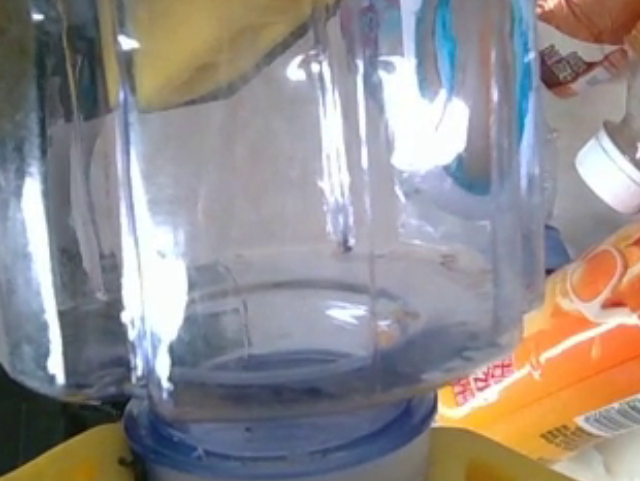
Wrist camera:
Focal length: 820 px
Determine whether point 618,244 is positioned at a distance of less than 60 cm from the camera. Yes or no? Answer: yes
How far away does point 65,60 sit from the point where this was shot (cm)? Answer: 6.3 cm
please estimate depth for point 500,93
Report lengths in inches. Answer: 2.8 in
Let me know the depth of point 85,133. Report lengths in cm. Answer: 6.4 cm
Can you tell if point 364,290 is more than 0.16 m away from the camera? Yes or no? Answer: no
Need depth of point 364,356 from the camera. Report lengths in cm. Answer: 7.1 cm
